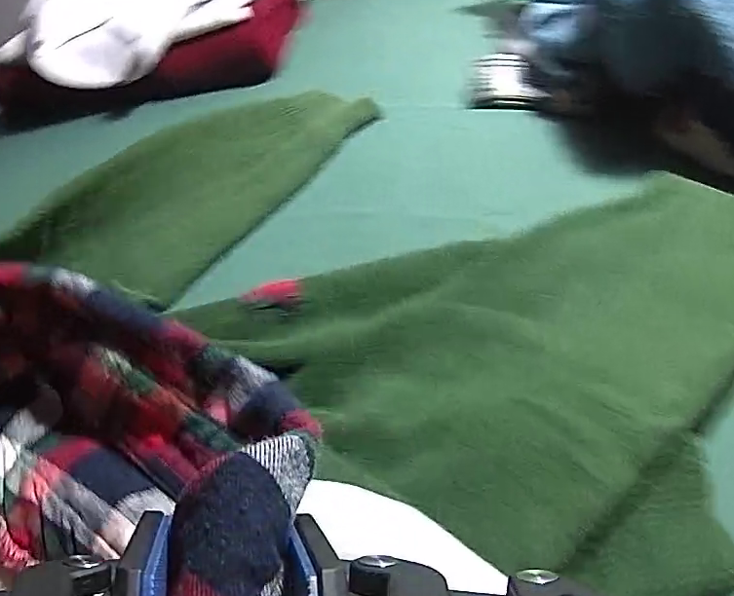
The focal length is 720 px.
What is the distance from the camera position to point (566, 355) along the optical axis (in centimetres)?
27.5

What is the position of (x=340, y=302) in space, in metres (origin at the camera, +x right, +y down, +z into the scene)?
(-0.012, 0.002, 0.322)

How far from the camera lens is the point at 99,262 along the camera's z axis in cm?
38.6

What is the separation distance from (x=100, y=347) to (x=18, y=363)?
1.21 inches

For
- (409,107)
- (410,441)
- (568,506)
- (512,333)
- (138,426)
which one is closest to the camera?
(138,426)

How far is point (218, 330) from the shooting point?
0.316 metres

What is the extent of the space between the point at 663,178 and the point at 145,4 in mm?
439

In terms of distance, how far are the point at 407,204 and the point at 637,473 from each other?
22.2 centimetres

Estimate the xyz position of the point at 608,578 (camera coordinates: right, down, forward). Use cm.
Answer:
(7.6, 8.2, 20.2)

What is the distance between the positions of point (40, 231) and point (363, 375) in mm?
224

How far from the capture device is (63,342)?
0.202 meters

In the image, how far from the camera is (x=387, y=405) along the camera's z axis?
0.869 feet

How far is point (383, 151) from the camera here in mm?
457

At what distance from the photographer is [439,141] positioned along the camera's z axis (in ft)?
1.498

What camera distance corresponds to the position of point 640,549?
0.208m

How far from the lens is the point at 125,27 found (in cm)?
55.6

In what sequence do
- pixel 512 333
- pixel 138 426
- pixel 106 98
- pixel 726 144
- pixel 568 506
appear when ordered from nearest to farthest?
pixel 138 426 → pixel 568 506 → pixel 512 333 → pixel 726 144 → pixel 106 98

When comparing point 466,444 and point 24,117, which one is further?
point 24,117

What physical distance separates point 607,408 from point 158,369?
154 mm

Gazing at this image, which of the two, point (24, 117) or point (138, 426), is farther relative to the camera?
point (24, 117)

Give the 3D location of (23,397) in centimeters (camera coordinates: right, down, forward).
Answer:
(-10.4, 3.0, 20.4)

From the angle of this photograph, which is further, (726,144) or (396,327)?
(726,144)

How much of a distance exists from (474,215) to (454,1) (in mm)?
382
